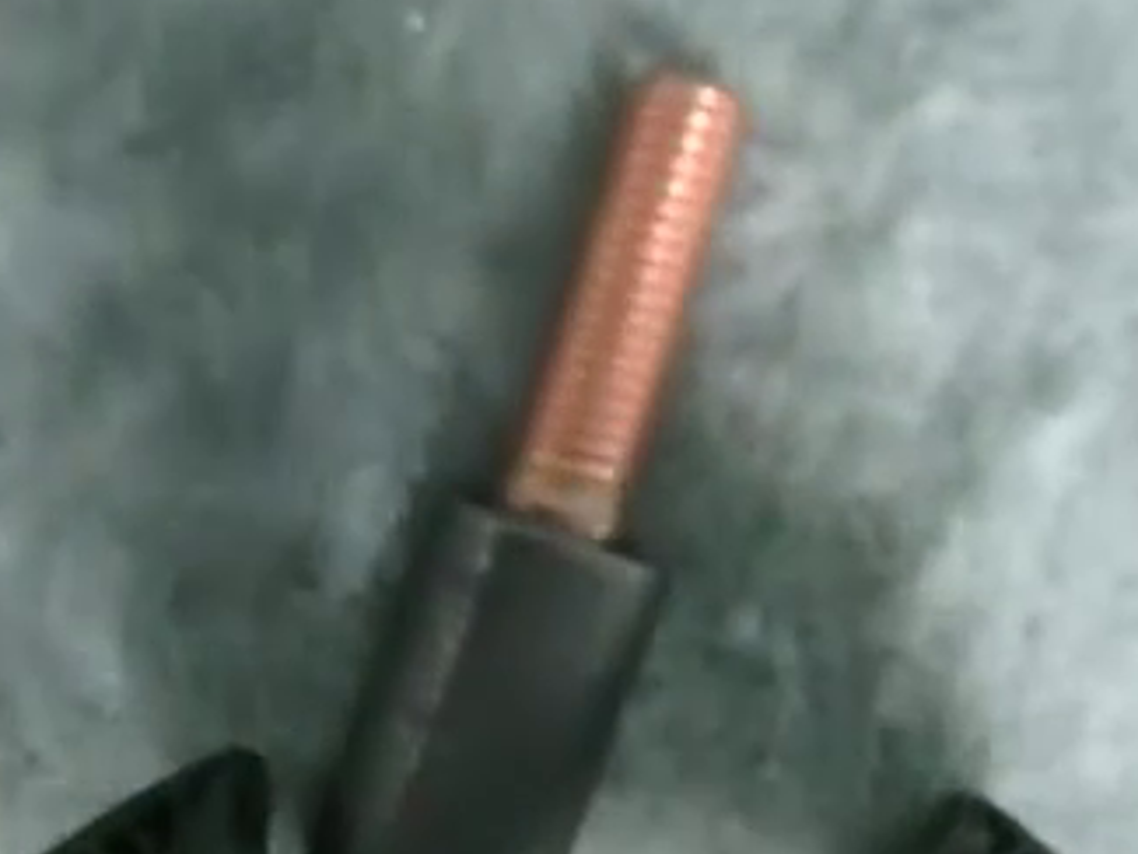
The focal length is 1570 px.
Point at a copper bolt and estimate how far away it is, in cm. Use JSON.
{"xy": [600, 390], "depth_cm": 10.6}
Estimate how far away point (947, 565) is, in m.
0.109
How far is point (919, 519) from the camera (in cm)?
10.9
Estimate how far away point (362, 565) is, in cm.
11.2
